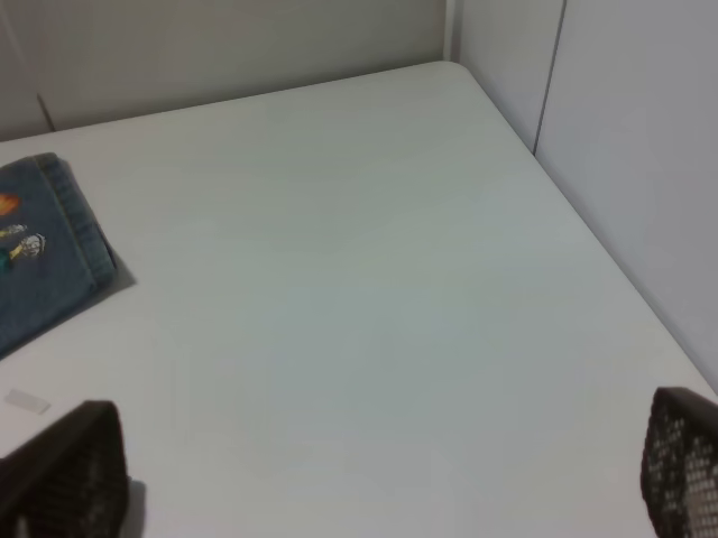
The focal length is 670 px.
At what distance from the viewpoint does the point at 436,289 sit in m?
0.496

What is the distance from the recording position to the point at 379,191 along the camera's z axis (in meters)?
0.581

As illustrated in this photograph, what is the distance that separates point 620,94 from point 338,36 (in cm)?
35.8

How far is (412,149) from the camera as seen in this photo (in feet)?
2.037

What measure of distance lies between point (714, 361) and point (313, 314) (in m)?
0.265

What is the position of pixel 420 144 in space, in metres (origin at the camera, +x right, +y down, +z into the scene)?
(0.058, -0.120, 0.626)

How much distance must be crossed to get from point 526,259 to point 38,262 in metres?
0.376

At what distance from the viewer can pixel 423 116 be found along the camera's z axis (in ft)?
2.165

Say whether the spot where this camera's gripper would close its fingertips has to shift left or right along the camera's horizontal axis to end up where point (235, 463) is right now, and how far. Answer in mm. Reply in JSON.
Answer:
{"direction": "left", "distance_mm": 77}

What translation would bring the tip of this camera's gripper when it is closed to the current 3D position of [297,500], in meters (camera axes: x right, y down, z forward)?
(-0.038, 0.099, 0.269)

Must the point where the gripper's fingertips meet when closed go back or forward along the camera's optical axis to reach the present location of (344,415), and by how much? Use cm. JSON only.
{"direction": "forward", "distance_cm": 30.6}

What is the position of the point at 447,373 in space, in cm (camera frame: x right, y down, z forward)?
(5.9, 6.6, 44.4)

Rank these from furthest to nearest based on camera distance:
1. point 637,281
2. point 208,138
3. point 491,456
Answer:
point 208,138 → point 637,281 → point 491,456

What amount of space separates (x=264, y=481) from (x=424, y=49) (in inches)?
22.23

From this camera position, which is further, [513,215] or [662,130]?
[513,215]

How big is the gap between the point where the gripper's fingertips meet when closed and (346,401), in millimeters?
317

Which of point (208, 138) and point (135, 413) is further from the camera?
point (208, 138)

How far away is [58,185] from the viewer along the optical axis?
597mm

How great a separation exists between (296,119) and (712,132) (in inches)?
15.07

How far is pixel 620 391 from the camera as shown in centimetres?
43.1

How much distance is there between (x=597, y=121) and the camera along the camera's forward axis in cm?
52.7

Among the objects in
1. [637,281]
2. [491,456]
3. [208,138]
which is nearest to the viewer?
[491,456]

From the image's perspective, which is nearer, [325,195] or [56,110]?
[325,195]

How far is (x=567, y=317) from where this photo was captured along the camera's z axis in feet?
1.551

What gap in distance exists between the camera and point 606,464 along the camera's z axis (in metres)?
0.397

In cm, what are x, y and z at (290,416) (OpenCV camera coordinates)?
(-4.2, 9.0, 42.6)

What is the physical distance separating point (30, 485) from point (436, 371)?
0.371 m
